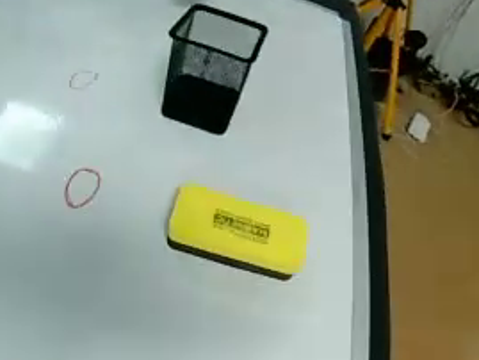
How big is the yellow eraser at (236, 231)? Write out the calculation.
True span ~ 10.8 cm
Endpoints: (173, 213), (304, 252)
Span in pixels = sqrt((304 - 173)**2 + (252 - 213)**2) = 137 px
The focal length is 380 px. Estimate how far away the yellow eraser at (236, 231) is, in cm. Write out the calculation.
Distance from the camera = focal length * true span / span in pixels = 380 * 10.8 / 137 = 30.0 cm
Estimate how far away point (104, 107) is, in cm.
34.4
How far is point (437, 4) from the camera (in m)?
2.07
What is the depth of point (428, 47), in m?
2.36
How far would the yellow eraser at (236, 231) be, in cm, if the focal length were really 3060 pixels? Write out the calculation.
Distance from the camera = focal length * true span / span in pixels = 3060 * 10.8 / 137 = 241.2 cm
